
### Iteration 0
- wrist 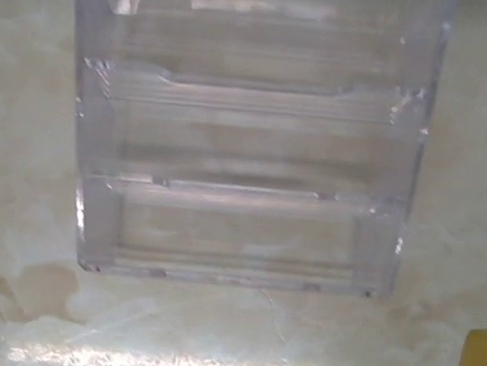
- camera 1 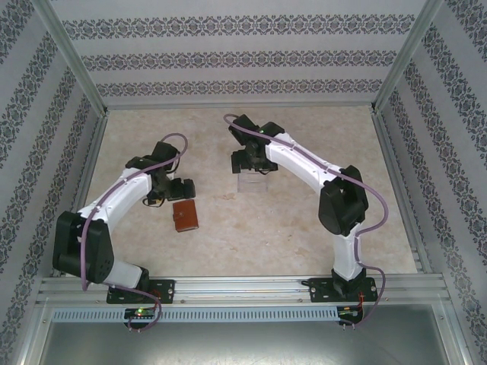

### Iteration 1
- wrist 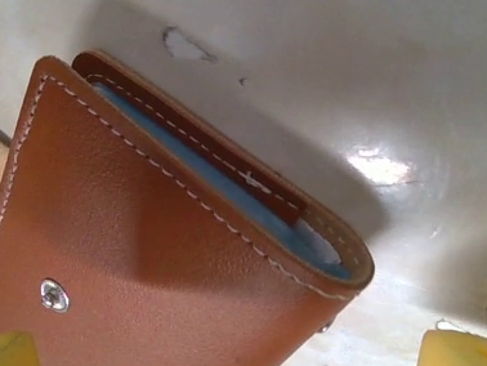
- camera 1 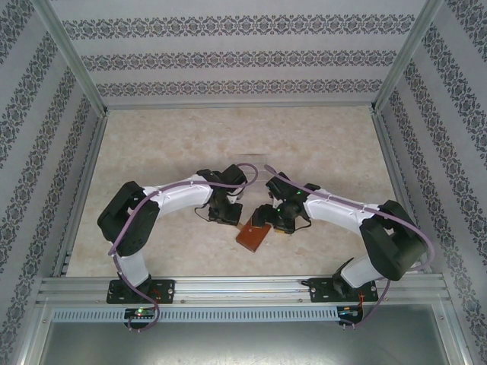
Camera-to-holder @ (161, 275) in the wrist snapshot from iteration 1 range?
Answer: It's about 101 mm away.
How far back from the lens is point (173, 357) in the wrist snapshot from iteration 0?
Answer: Looks like 219 mm.
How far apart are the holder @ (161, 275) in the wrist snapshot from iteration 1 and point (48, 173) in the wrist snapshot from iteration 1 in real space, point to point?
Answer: Estimated: 32 mm.
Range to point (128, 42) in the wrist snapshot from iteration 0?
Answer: About 195 mm.
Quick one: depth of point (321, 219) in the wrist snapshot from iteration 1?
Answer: It's roughly 100 mm from the lens.
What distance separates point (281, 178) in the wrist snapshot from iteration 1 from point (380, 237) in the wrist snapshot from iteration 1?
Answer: That's roughly 23 mm.
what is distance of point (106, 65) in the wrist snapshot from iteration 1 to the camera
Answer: Looks like 105 mm.
